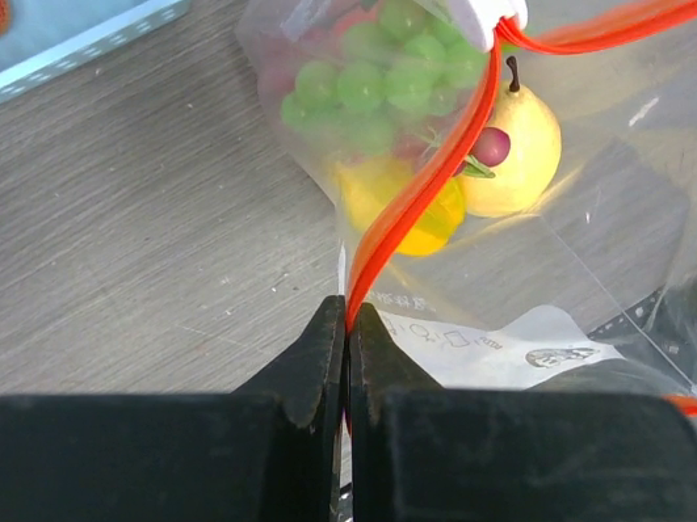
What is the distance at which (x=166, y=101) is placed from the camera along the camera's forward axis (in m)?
0.31

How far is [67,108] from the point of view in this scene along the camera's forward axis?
0.978 ft

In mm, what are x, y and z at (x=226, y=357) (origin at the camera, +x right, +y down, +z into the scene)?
(-85, 67, 362)

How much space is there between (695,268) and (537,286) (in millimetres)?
154

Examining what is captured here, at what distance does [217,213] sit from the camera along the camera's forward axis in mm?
335

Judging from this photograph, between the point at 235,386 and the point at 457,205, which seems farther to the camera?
the point at 235,386

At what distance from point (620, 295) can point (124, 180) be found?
0.40 meters

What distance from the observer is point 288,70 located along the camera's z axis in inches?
12.61

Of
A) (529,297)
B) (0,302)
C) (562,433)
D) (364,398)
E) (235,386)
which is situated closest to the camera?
(562,433)

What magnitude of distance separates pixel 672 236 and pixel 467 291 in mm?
192

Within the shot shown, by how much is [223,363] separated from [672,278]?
0.38m

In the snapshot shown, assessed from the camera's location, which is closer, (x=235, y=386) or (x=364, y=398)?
(x=364, y=398)

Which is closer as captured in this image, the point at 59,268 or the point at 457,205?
the point at 457,205

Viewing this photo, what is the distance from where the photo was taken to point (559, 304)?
42.3 centimetres

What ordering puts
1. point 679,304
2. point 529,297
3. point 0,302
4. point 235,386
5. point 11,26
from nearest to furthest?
point 11,26 → point 0,302 → point 235,386 → point 529,297 → point 679,304

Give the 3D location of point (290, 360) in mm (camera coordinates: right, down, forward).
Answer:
(-11, 18, 96)

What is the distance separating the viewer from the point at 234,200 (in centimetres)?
33.6

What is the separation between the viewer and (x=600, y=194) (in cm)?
41.5

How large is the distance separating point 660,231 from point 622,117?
10.4 centimetres

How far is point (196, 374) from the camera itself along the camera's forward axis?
360 millimetres

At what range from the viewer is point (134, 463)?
0.03m

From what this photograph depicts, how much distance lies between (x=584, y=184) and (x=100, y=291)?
0.37m

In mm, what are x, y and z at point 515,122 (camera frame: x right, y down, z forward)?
(88, -73, 270)
